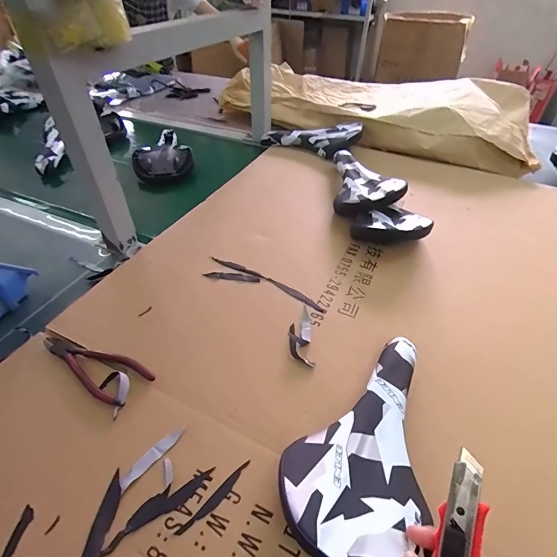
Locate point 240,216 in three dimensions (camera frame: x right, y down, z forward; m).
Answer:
(-0.074, -0.121, 0.669)

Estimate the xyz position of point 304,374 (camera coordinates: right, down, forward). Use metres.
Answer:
(0.033, 0.122, 0.434)

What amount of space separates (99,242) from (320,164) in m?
0.523

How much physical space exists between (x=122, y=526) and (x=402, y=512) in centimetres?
25.2

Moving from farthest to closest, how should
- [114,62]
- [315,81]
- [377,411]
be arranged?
[315,81]
[114,62]
[377,411]

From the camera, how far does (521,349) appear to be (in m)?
0.462

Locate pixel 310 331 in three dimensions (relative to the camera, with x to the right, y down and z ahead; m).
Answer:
(0.045, 0.074, 0.479)

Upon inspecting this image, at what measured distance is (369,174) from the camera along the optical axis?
709mm

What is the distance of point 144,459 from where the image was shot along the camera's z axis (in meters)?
0.357

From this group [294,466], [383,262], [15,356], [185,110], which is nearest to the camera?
[294,466]

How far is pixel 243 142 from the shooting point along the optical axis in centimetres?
98.5

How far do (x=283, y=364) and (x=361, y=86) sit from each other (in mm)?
1127

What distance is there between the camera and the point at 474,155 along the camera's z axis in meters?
0.820

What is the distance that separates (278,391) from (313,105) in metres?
0.848

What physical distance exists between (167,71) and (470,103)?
1.093 metres

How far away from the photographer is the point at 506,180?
81.6 centimetres

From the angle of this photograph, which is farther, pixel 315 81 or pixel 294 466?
pixel 315 81

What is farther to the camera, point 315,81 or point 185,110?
point 185,110

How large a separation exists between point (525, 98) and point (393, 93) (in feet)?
1.231

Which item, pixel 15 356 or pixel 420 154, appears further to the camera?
pixel 420 154

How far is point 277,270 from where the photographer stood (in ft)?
2.201

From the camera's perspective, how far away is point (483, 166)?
825mm

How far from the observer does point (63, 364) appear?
436 mm
